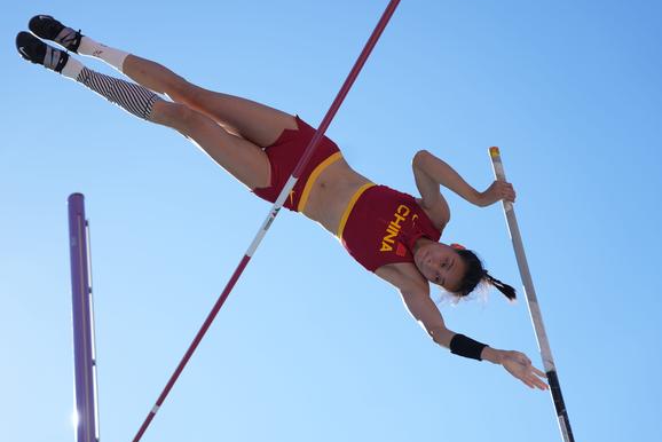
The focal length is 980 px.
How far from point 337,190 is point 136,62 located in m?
1.22

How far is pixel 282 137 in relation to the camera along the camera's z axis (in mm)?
5100

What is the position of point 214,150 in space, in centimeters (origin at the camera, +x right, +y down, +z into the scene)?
(-58, -35, 490)

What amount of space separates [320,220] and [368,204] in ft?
1.03

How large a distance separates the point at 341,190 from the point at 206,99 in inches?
33.1

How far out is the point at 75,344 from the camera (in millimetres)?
5062

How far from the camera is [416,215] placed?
16.8 ft

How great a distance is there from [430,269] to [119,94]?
179cm

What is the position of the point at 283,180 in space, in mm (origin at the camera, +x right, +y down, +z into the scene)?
(-246, -211, 5067)

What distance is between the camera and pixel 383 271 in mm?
5128

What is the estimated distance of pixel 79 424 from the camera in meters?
4.86

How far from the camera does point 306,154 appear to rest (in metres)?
4.59

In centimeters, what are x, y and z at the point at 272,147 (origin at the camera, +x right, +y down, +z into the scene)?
(-31, -39, 512)

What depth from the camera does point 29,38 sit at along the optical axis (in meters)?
5.12

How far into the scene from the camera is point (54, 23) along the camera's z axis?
5.36m

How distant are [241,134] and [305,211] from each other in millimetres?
528

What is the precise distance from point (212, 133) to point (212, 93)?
267 millimetres

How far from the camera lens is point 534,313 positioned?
485 centimetres
